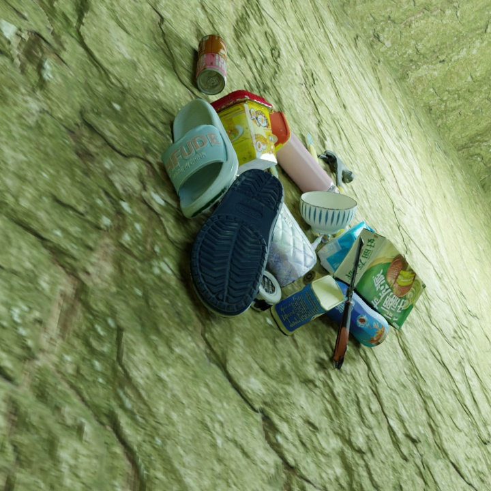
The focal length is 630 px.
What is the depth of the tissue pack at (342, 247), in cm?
127.1
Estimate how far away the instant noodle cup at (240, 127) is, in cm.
111.0
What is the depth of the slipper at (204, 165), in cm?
94.7
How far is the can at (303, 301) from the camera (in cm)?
100.5
